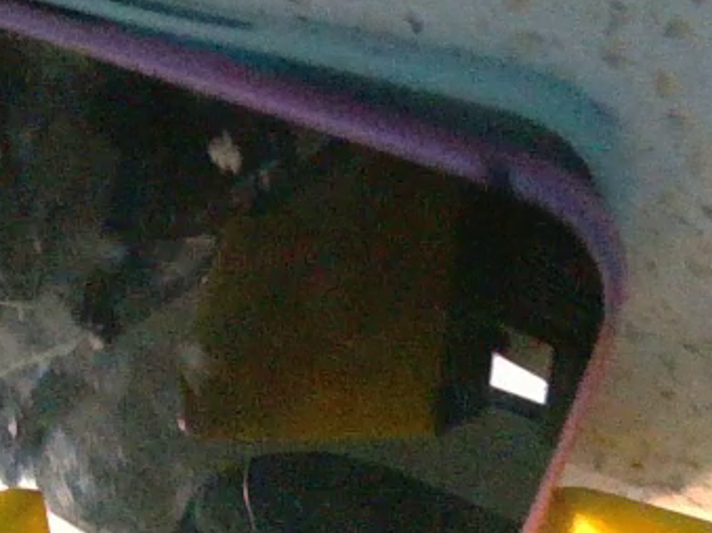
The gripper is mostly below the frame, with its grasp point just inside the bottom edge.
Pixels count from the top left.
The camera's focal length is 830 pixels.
Operator: what's the forward distance to the phone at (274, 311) from the fingertips along the approach axis
Use millimetres.
Robot: 12 mm
Operator: How far must I translate sideways so my jaws align with the phone? Use millimetres.
Robot: left: 2 mm
